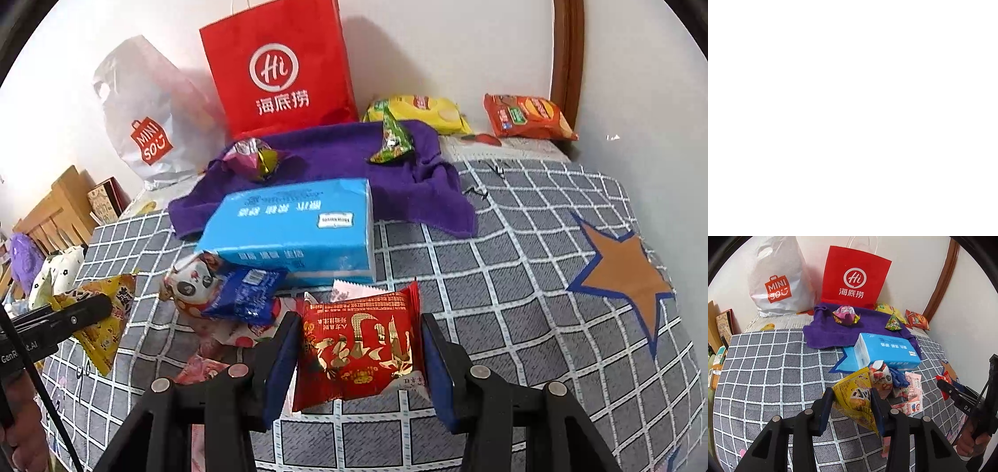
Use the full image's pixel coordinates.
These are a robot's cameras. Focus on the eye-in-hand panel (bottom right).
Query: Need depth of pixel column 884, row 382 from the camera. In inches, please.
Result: Approximately 7.0 inches
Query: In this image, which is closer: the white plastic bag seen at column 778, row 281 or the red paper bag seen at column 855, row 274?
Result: The white plastic bag
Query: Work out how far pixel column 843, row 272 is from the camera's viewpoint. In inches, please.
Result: Approximately 11.7 inches
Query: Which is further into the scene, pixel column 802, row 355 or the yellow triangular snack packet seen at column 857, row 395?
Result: Pixel column 802, row 355
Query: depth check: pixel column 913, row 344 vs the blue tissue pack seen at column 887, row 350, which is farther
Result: Pixel column 913, row 344
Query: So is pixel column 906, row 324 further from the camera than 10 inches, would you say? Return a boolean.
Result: True
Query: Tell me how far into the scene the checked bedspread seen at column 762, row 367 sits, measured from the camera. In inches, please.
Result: Approximately 7.6 inches
